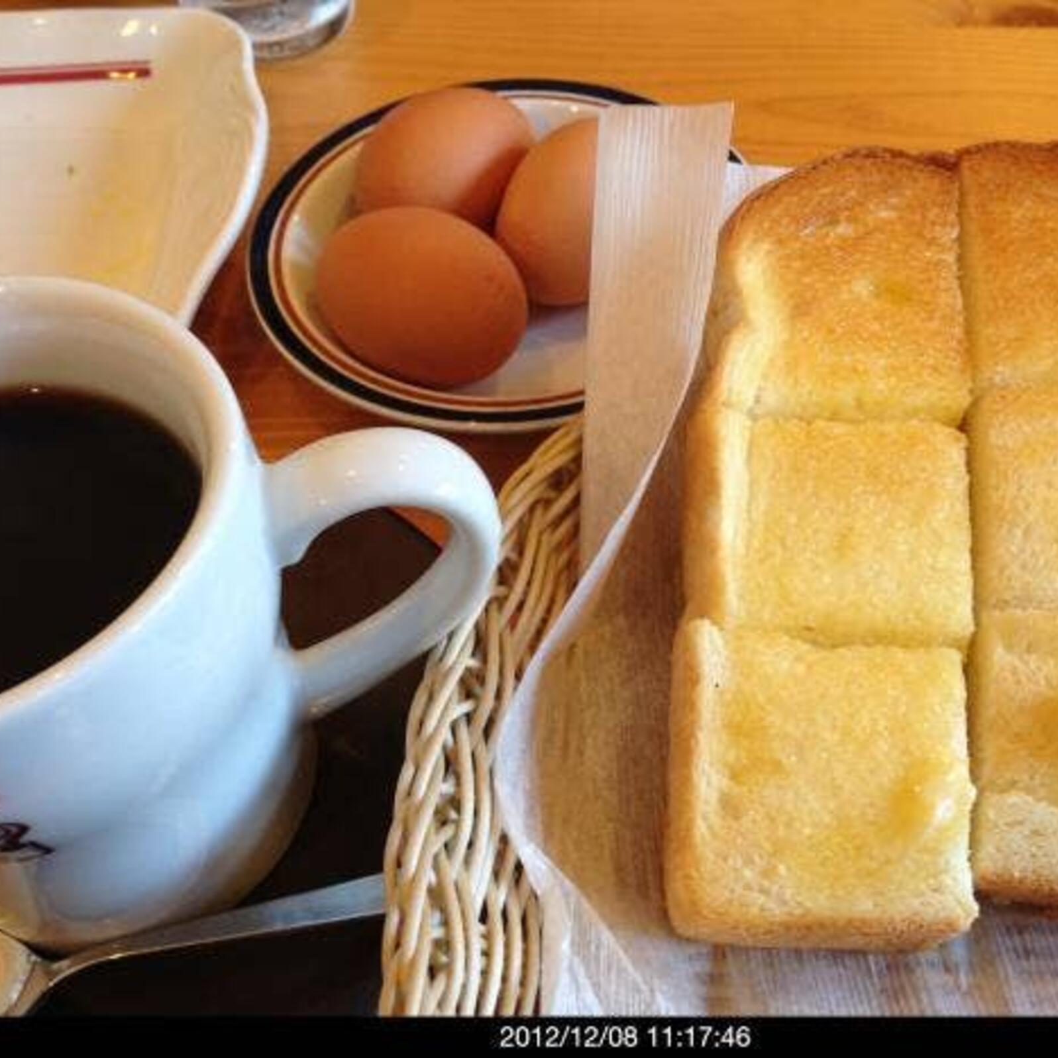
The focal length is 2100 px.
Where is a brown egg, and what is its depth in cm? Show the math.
Position in the image: (421, 296)
Opposite edges: (320, 255), (521, 334)
Span in the image = √((521 - 320)² + (334 - 255)²) = 216 px
Real span ≈ 5.6 cm
Depth = focal length · real span / span in the image = 2100 · 5.6 / 216 = 54.4 cm
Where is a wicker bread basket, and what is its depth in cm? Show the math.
Position in the image: (453, 786)
Opposite edges: (433, 1013), (567, 423)
Span in the image = √((567 - 433)² + (1013 - 423)²) = 605 px
Real span ≈ 12.4 cm
Depth = focal length · real span / span in the image = 2100 · 12.4 / 605 = 43.0 cm
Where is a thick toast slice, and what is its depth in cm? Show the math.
Position in the image: (815, 793)
Opposite edges: (691, 620), (924, 946)
Span in the image = √((924 - 691)² + (946 - 620)²) = 401 px
Real span ≈ 8.3 cm
Depth = focal length · real span / span in the image = 2100 · 8.3 / 401 = 43.5 cm
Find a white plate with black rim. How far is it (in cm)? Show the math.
Position in the image: (362, 385)
Opposite edges: (261, 214), (582, 369)
Span in the image = √((582 - 261)² + (369 - 214)²) = 356 px
Real span ≈ 9.7 cm
Depth = focal length · real span / span in the image = 2100 · 9.7 / 356 = 57.2 cm
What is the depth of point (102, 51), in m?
0.637
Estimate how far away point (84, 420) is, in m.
0.423
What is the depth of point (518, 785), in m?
0.445
